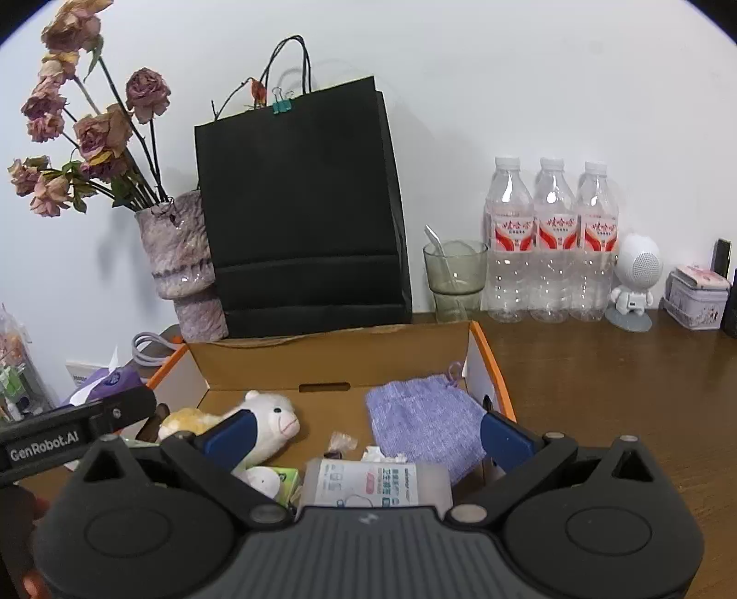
the teal binder clip near <281, 107> z distance from camera:
13 inches.
camera depth of the small green carton near <286, 479>:
10 inches.
less depth (the coarse-woven lavender drawstring pouch near <424, 424> vs the open cardboard box near <332, 360>):
The coarse-woven lavender drawstring pouch.
